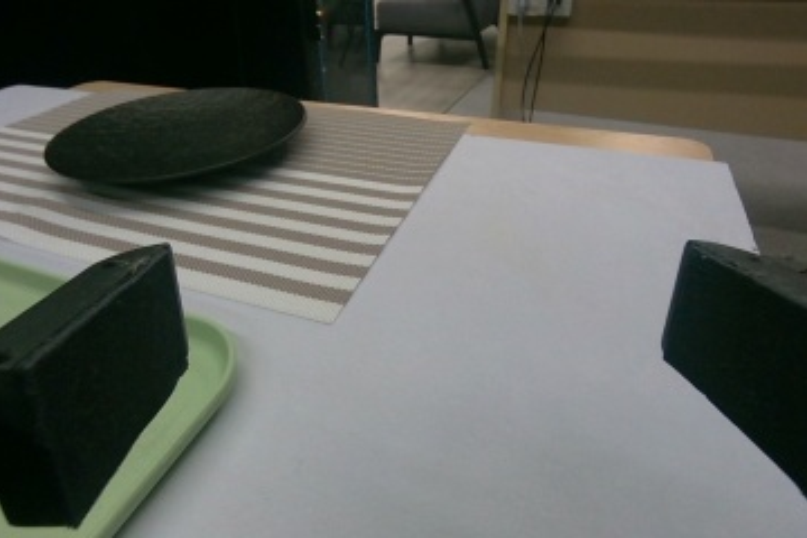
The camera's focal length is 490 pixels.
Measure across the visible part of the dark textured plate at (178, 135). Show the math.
Actual span ~ 20.4 cm
Opposite edges: (45, 155), (304, 115)
Span in pixels = sqrt((304 - 45)**2 + (155 - 115)**2) = 262 px
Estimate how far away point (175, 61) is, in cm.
134.4
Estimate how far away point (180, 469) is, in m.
0.18
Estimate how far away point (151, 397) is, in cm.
7.8
